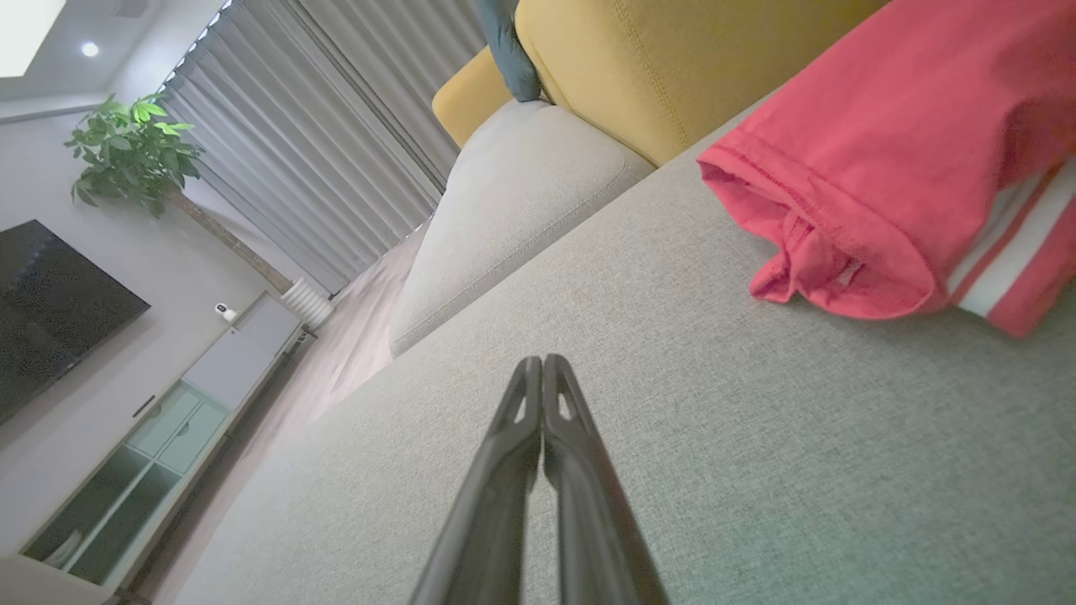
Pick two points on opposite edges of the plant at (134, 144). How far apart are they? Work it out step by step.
Actual span ≈ 70.2 cm
Endpoints: (125, 200), (142, 97)
Span in pixels = sqrt((142 - 125)^2 + (200 - 97)^2) = 104 px
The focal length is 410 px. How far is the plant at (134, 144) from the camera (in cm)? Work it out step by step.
Distance from the camera = focal length * actual span / span in pixels = 410 * 70.2 / 104 = 276.8 cm
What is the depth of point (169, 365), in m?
2.450
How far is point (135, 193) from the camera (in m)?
2.707
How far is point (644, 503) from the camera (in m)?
0.184
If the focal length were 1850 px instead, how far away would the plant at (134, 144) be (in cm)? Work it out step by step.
Distance from the camera = focal length * actual span / span in pixels = 1850 * 70.2 / 104 = 1248.8 cm
